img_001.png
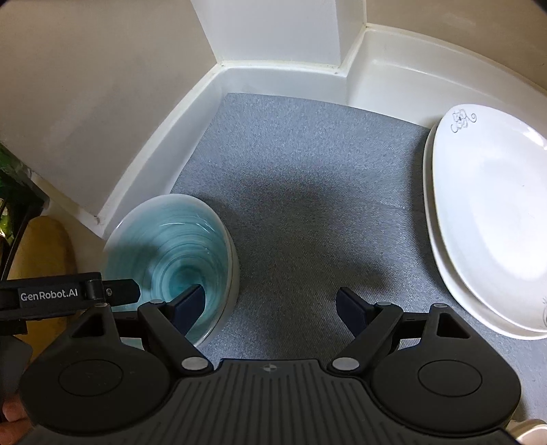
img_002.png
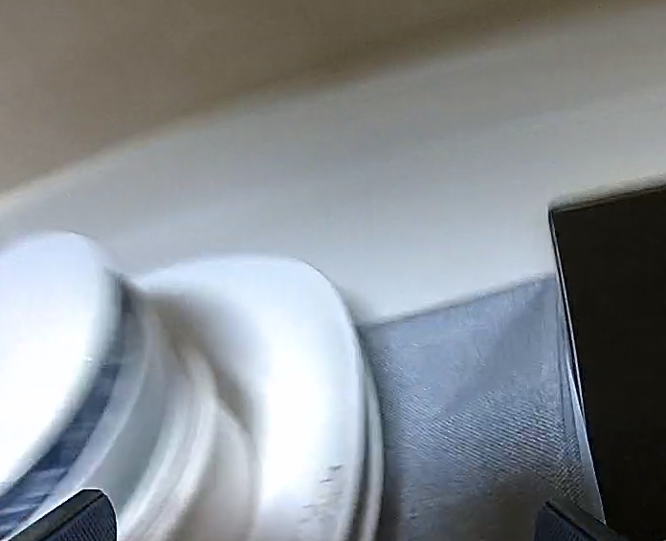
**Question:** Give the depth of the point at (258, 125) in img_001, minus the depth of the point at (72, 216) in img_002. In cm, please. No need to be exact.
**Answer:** -17 cm

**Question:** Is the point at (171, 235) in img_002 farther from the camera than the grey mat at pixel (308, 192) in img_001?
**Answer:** Yes

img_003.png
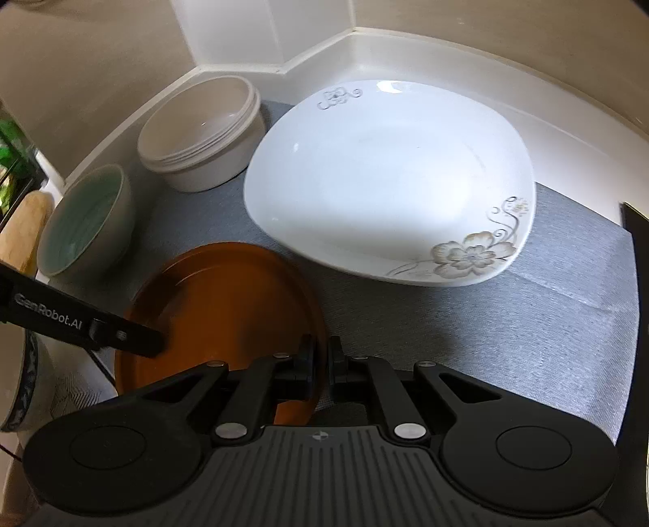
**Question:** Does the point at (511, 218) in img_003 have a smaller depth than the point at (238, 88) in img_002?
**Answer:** Yes

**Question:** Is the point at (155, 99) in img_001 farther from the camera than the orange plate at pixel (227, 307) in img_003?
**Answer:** Yes

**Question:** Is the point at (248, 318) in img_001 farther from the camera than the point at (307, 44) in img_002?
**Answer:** No

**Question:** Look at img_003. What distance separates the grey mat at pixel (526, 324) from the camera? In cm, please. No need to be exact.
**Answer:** 15 cm

